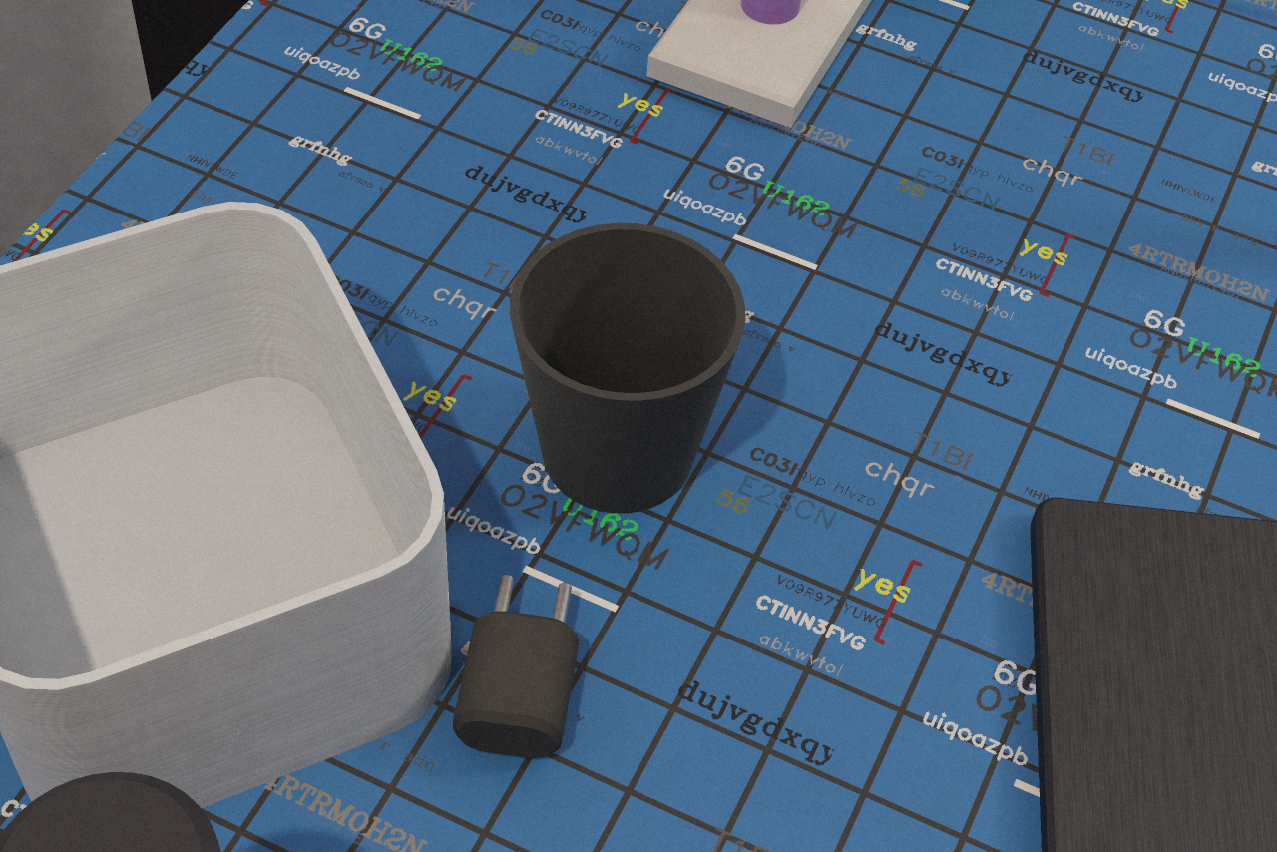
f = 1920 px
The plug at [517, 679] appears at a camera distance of 23 inches.
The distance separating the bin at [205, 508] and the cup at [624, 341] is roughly 6 inches.
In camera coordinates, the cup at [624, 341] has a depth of 26 inches.
